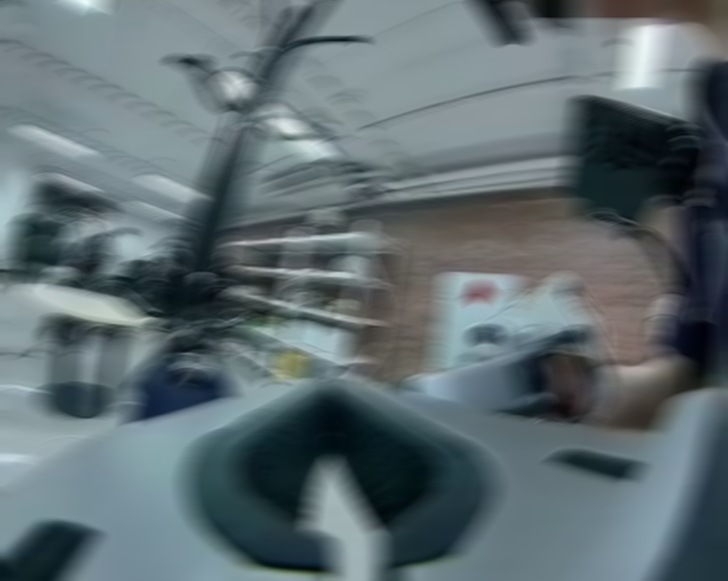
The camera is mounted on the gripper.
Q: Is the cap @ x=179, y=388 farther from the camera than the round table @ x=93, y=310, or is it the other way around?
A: The round table is the farther one.
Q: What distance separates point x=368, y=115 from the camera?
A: Depth: 2.03 meters.
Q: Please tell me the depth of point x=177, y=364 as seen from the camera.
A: About 0.23 meters from the camera.
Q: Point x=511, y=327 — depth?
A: It's roughly 0.21 meters from the lens.
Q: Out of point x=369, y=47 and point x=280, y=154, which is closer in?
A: Point x=369, y=47.
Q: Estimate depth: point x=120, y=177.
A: Looks like 3.31 meters.
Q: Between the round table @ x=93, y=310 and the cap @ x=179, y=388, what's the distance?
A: Estimated: 1.64 meters.
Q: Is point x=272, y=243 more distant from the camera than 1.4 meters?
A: yes
